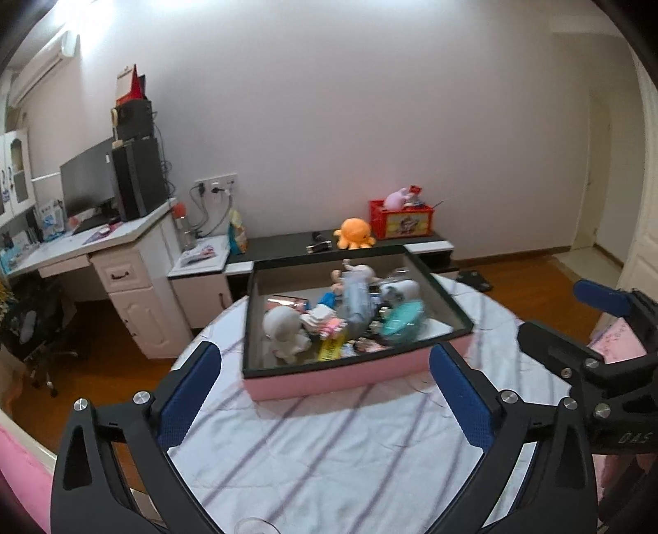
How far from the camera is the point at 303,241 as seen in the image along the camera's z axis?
4.432ft

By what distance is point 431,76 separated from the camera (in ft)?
3.542

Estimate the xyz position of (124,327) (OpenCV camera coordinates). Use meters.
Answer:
(-1.372, 0.395, 1.324)

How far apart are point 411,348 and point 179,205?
1.319 meters

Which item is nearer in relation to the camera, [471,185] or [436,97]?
[436,97]

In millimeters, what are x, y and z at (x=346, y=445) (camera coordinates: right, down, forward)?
(24, 176, 209)

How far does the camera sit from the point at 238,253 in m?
1.258

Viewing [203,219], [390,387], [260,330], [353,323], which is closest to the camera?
[390,387]

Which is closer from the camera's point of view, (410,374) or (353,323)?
(410,374)

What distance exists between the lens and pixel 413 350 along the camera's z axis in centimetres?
25.9

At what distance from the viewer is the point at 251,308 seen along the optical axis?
0.344 meters

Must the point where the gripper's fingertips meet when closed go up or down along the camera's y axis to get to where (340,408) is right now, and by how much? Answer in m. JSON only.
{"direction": "down", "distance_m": 0.118}

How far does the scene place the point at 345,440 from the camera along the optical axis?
0.214 metres

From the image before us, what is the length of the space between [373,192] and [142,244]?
123.4 centimetres

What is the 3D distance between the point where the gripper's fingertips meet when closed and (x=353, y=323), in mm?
198

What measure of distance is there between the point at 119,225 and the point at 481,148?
218.6cm

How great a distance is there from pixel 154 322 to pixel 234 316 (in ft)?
3.003

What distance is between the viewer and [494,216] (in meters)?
1.625

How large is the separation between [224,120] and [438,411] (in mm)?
1421

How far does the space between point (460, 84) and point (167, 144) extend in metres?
1.798

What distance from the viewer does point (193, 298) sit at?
114.1cm

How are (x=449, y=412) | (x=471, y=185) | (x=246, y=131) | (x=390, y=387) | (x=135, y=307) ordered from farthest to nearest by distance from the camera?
(x=471, y=185) > (x=246, y=131) > (x=135, y=307) > (x=390, y=387) > (x=449, y=412)

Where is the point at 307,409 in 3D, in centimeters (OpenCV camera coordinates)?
(-1.7, 15.4, 25.0)

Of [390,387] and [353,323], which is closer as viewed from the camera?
[390,387]

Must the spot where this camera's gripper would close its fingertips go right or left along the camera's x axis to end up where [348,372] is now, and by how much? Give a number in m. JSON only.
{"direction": "right", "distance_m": 0.027}

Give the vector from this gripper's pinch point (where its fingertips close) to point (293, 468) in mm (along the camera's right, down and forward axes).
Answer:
(-28, 156, 58)

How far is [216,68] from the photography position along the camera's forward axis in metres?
0.920
